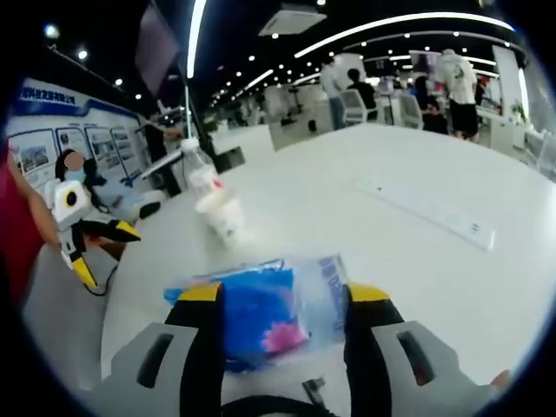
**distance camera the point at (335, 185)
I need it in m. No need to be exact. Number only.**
0.37

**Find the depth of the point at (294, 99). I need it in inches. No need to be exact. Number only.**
189

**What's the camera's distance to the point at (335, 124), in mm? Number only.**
3227

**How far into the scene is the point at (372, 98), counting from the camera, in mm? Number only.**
2156

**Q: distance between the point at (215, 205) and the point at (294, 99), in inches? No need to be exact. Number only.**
217

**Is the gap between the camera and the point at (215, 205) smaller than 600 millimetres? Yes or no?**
Yes

